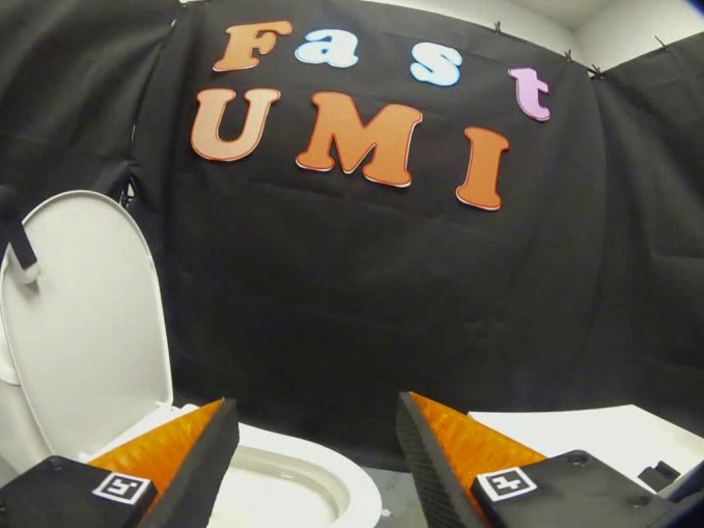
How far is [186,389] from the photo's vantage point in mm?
1147

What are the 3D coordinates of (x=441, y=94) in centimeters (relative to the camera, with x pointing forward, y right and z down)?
(100.7, 31.9, -66.2)

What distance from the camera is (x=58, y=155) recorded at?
0.732 m

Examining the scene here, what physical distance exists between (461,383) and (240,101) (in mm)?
1360

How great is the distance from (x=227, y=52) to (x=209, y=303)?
1132 millimetres

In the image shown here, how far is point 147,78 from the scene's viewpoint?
1040mm

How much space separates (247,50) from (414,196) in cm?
93.0

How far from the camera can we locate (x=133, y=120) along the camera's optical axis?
41.03 inches

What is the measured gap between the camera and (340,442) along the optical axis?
3.606 ft

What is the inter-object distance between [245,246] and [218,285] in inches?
7.41

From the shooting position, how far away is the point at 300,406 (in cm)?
109.3

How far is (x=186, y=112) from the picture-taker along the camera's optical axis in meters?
1.052

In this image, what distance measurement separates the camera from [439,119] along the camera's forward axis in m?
1.008

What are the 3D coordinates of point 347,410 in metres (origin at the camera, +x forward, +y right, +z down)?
(1.079, -0.005, 0.580)

